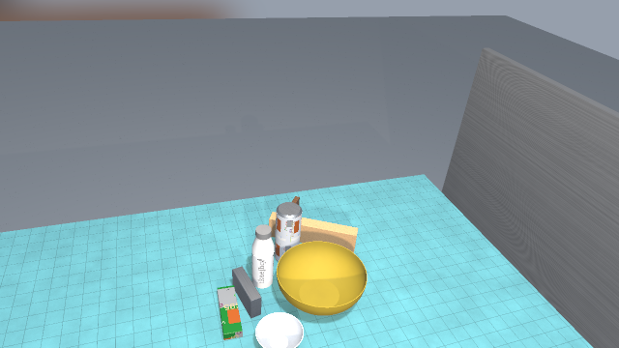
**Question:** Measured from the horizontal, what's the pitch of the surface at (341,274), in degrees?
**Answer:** 40 deg

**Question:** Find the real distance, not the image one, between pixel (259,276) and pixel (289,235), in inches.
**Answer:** 4.0 inches

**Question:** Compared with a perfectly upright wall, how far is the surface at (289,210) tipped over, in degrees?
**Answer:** 89 deg

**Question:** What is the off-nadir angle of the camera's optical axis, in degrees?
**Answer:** 57 deg

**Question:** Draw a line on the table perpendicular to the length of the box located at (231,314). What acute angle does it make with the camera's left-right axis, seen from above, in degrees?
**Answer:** 18 deg

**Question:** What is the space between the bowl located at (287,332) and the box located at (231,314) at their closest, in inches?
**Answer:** 1.1 inches

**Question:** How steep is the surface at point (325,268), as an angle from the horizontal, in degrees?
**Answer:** 38 deg

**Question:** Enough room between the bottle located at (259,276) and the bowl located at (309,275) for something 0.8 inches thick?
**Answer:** nope

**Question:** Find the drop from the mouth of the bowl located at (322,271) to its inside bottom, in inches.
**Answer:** 2.4 inches

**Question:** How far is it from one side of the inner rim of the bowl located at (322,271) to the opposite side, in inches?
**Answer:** 6.8 inches

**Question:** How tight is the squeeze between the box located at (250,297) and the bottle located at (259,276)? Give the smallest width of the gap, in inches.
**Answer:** 0.7 inches

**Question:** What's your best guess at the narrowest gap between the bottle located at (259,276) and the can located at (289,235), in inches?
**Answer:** 1.5 inches

